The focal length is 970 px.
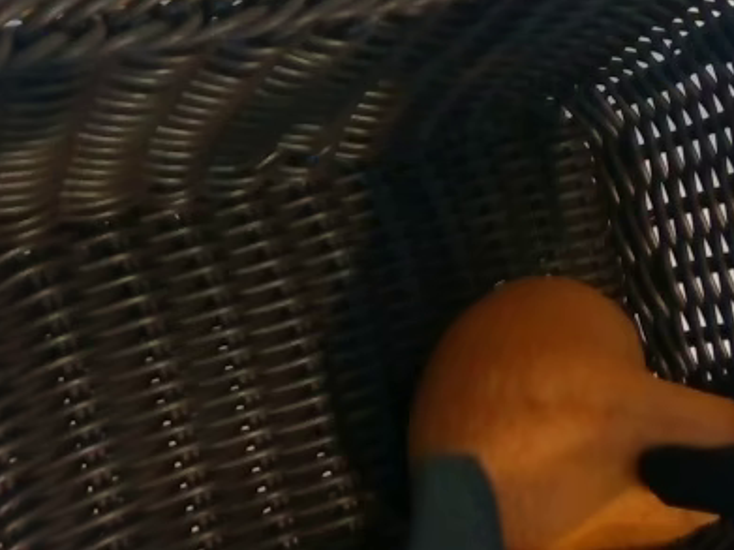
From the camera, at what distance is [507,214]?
206 mm

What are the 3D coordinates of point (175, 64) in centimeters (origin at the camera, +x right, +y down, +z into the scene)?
(-2.7, -3.0, 13.3)

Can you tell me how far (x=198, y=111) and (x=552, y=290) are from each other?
7.3cm

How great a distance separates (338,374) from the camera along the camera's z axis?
18.8 cm

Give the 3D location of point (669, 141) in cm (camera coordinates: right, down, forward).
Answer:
(6.3, -2.8, 20.7)

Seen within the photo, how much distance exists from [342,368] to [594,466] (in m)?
0.050

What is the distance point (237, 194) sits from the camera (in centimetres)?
17.6

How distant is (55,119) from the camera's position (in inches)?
5.40

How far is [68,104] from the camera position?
0.134 metres

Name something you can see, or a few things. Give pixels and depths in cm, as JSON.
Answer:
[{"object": "orange", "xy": [543, 395], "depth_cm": 16.4}]

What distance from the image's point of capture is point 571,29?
0.182 meters

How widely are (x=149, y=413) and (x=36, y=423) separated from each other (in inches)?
0.76

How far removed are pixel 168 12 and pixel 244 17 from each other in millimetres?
11

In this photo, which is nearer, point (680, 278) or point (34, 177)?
point (34, 177)

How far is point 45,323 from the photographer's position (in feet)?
0.530

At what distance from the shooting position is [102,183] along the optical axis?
0.160m
